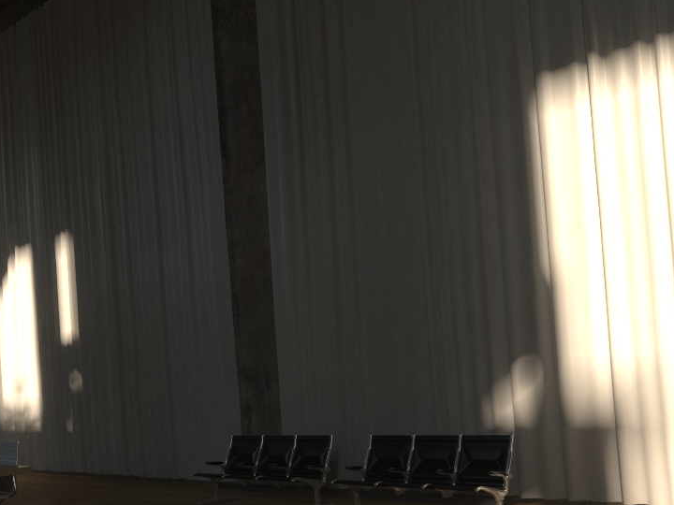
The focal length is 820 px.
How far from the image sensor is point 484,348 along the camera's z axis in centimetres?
889

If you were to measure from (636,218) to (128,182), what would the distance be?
8530 mm

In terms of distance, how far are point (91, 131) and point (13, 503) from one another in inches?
253

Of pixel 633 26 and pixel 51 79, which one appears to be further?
pixel 51 79

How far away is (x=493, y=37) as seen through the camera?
9060mm

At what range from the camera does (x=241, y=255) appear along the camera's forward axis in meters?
12.0

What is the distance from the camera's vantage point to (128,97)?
13.7m

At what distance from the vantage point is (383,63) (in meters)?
10.1

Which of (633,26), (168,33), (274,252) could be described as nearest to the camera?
(633,26)

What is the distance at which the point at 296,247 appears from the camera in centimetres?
1102

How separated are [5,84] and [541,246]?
12350mm

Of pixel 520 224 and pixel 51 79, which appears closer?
pixel 520 224

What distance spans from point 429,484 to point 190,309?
19.1 ft

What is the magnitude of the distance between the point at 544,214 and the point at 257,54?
5.21m

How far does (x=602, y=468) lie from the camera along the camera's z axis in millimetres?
7839

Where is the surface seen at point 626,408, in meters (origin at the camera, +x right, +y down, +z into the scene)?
(2.78, 1.49, 7.73)

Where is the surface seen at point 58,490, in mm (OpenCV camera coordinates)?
(-4398, 3746, 12667)

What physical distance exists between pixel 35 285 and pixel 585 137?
1115 centimetres

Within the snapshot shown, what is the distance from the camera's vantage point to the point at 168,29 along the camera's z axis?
43.0 ft

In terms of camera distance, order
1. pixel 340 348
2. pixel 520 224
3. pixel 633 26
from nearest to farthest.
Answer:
pixel 633 26 → pixel 520 224 → pixel 340 348

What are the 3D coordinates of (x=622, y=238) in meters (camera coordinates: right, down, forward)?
(2.75, -0.13, 7.98)

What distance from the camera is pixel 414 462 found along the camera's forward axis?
8.39 m

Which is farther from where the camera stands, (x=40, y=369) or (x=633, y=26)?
(x=40, y=369)
